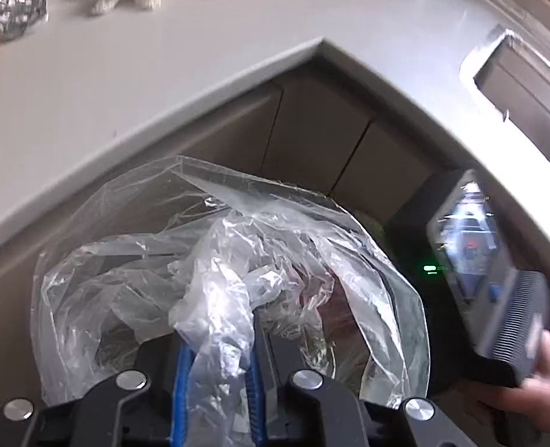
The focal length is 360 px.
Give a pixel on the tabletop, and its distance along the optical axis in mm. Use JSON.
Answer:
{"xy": [117, 79], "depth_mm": 223}

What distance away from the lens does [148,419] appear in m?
0.065

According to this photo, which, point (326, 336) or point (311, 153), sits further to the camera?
point (311, 153)

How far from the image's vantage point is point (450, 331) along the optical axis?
15.7cm

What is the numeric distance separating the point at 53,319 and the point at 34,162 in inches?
4.33

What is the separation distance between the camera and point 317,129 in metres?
0.382

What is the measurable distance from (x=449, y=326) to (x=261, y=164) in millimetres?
308

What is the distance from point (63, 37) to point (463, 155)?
0.352 metres

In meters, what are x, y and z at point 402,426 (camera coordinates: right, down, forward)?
(0.030, 0.044, 0.067)

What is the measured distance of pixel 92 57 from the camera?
0.231 metres

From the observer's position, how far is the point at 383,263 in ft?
0.510

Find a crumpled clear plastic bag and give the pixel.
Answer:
(223,279)

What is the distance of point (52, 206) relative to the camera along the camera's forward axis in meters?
0.183

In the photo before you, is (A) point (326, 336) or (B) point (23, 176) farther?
(B) point (23, 176)

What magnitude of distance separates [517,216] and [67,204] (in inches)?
13.42

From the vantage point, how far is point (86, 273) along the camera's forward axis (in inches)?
5.24

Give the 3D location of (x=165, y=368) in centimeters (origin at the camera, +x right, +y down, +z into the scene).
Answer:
(-2.6, 3.5, 7.9)

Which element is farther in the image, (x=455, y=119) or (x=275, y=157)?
(x=275, y=157)

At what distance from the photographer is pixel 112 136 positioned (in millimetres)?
197
